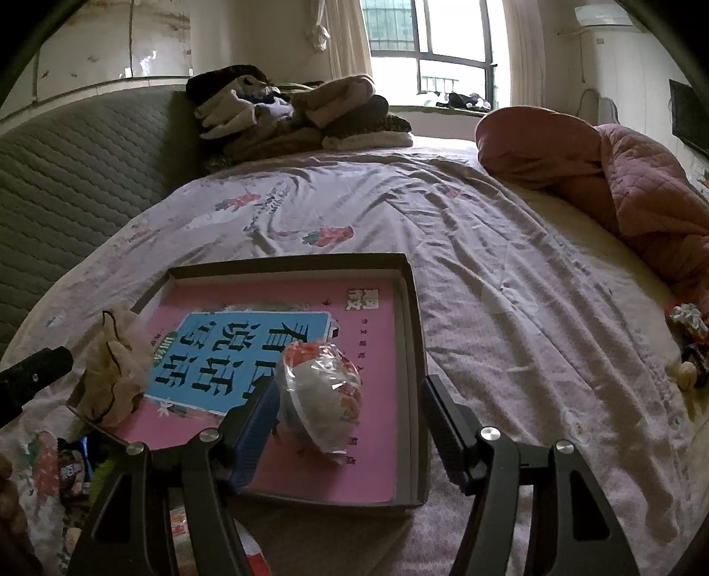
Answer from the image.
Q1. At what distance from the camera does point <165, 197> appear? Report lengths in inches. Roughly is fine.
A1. 33 in.

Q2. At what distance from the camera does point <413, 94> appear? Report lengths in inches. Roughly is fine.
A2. 90 in.

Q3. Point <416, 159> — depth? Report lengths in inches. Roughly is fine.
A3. 26 in.

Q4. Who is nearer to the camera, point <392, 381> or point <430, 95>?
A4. Point <392, 381>.

